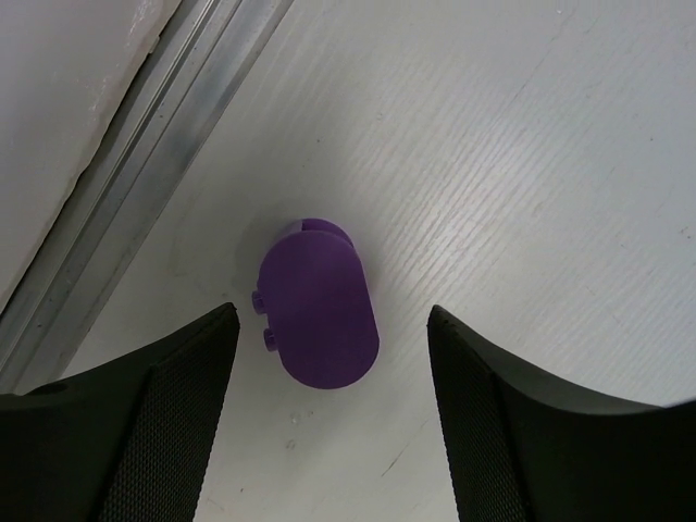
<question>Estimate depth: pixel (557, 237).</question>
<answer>19.0 centimetres</answer>
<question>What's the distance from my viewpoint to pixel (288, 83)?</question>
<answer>16.6 centimetres</answer>
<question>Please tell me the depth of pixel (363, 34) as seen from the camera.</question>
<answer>16.4 centimetres</answer>
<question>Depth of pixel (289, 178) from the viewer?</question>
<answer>17.4 centimetres</answer>
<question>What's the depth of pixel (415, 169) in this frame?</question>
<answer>17.7 centimetres</answer>
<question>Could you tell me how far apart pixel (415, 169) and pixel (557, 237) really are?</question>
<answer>7.2 centimetres</answer>
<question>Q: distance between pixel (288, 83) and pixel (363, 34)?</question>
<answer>3.5 centimetres</answer>
